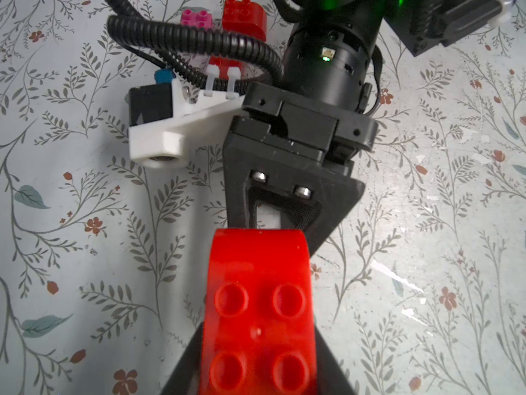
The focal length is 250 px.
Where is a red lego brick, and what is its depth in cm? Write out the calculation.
Location: (259, 368)
Opposite edges: (205, 316), (313, 316)
Size in the image = 313 - 205 = 108 px
Real size ≈ 3.2 cm
Distance from the camera = focal length * real size / size in the image = 250 * 3.2 / 108 = 7.4 cm
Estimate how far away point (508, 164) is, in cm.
23.3
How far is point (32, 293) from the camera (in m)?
0.18
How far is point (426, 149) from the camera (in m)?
0.24
